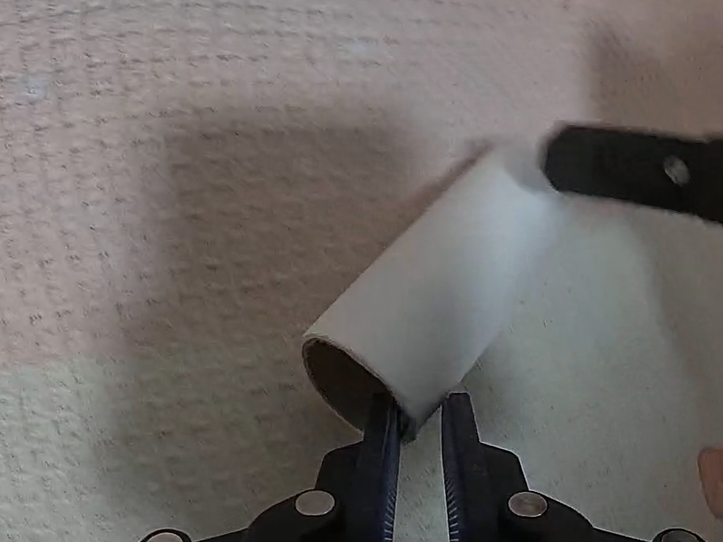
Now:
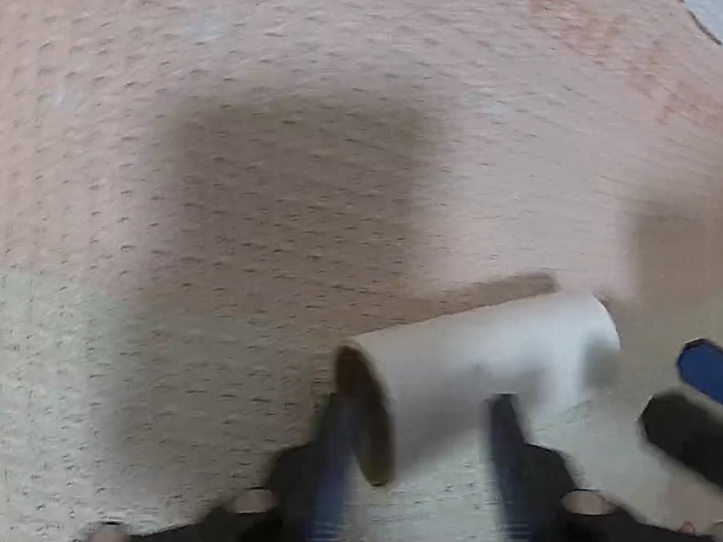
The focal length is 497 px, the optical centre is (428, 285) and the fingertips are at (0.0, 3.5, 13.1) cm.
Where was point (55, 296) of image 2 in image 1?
out of view
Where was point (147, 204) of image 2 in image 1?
[38, 272]
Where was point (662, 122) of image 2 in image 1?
[565, 7]
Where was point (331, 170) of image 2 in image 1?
[200, 173]
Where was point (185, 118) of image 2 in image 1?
[43, 177]
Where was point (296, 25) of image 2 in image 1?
[110, 47]
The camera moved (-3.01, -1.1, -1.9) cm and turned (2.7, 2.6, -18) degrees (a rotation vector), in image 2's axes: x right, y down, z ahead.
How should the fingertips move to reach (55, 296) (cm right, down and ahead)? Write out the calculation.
In image 1: out of view, so can't triangulate
Depth ≈ 11.4 cm
Right of the camera ≈ -10.8 cm
Down from the camera ≈ 0.3 cm
Offset = (right, down, depth) − fingertips = (-10.8, 0.3, 11.4) − (0.0, 3.5, 13.1) = (-10.8, -3.2, -1.7) cm
Would closing now pinch that exact spot? no
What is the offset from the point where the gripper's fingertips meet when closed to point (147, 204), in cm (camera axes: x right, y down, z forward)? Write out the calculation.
In image 1: (38, 272)
Lens distortion: too large to triangulate
Depth ≈ 12.4 cm
Right of the camera ≈ -8.0 cm
Down from the camera ≈ -2.3 cm
Offset = (right, down, depth) − fingertips = (-8.0, -2.3, 12.4) − (0.0, 3.5, 13.1) = (-8.0, -5.8, -0.7) cm
Would closing now pinch that exact spot? no
